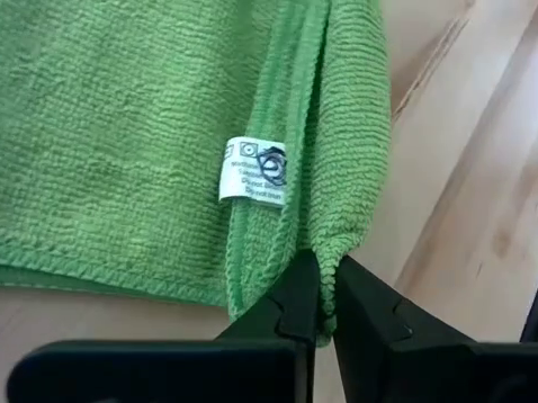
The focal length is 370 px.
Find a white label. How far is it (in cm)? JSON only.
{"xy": [253, 163], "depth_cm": 10.9}
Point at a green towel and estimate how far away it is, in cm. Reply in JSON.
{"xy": [98, 93], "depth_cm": 10.4}
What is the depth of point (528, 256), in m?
0.20
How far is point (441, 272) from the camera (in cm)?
16.9
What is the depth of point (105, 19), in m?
0.10
